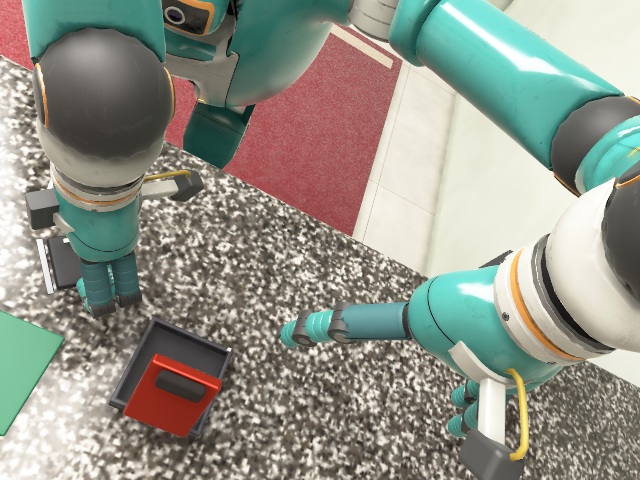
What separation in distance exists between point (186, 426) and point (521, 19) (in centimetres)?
235.5

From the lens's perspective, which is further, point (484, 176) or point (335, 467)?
point (484, 176)

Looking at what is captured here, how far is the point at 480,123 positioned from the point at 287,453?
1.88 meters

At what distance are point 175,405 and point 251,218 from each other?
0.27 metres

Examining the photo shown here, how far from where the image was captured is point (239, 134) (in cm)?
102.3

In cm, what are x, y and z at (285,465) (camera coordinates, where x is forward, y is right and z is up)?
(51.7, -3.6, -23.2)

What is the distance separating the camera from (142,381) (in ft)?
1.34

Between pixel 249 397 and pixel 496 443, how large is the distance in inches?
13.55

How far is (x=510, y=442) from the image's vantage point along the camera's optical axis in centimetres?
64.9

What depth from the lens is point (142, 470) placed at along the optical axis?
1.514 ft

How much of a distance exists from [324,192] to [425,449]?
135.3 centimetres

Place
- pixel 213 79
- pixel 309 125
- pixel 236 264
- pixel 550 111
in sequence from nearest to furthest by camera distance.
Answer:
pixel 550 111 → pixel 236 264 → pixel 213 79 → pixel 309 125

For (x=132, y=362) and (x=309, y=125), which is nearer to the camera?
(x=132, y=362)

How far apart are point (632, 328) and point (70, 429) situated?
1.482 ft

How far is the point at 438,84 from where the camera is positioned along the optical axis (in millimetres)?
2531

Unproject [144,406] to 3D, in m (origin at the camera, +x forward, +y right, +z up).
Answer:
(0.430, -0.150, -0.143)

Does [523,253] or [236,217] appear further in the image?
[236,217]

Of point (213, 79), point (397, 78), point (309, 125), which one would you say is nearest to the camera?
point (213, 79)

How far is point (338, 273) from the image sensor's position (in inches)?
25.64

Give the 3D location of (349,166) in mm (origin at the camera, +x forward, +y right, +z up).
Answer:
(1988, 117, 291)

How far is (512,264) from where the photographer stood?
0.24m

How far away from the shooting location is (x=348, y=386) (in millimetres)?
586

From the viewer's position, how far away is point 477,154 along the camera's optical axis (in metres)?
2.00
